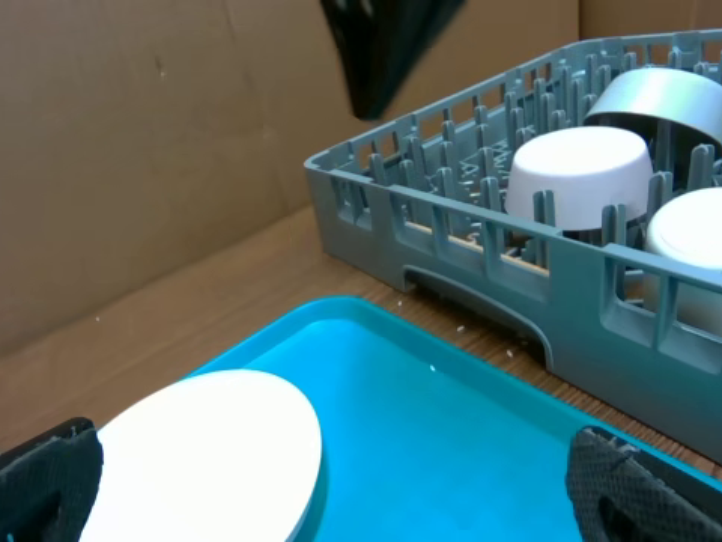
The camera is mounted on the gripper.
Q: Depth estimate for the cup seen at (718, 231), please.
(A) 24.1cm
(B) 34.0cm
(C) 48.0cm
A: (A) 24.1cm
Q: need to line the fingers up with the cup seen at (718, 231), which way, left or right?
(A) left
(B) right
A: (B) right
